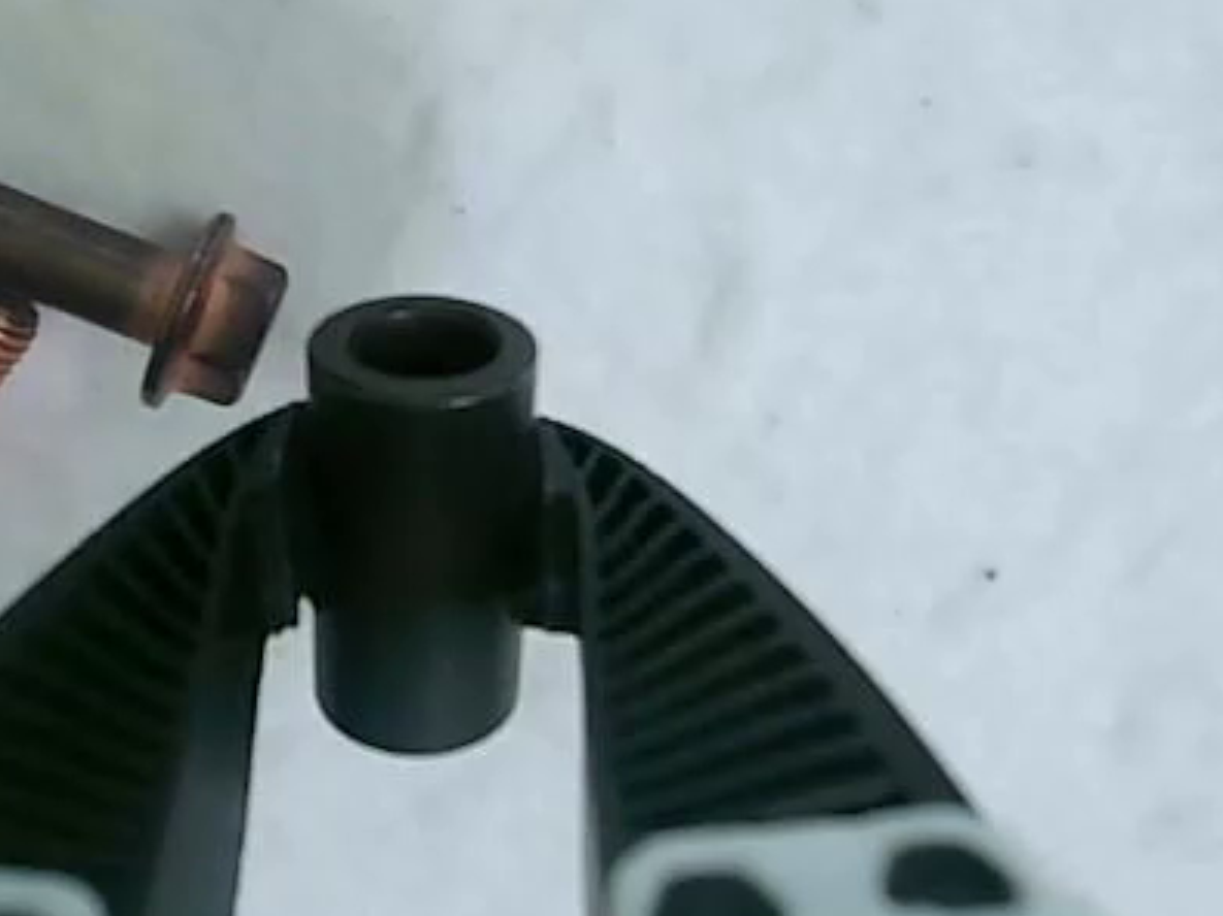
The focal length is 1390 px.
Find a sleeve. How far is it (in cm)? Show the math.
Position in the image: (422, 589)
Edges: (403, 754), (437, 297)
Size in pixels = sqrt((437 - 403)^2 + (754 - 297)^2) = 458 px
Real size: about 4.1 cm
Distance from the camera = focal length * real size / size in pixels = 1390 * 4.1 / 458 = 12.4 cm
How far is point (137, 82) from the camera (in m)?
0.141
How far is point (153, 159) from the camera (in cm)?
14.3
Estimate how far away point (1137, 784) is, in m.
0.171
